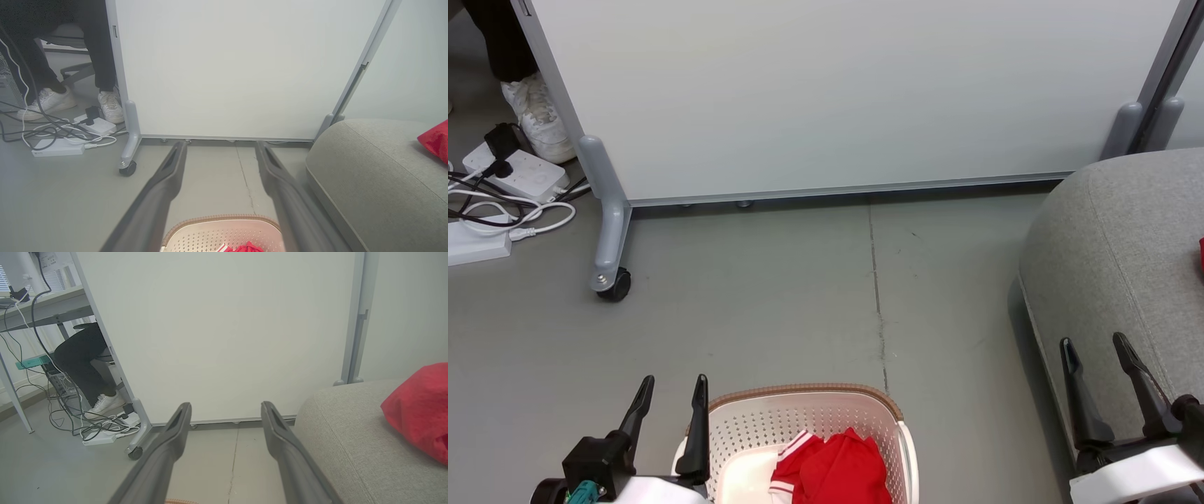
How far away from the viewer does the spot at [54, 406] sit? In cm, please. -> 153.8 cm
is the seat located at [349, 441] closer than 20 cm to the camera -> no
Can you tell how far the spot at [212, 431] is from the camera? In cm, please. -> 88.1 cm
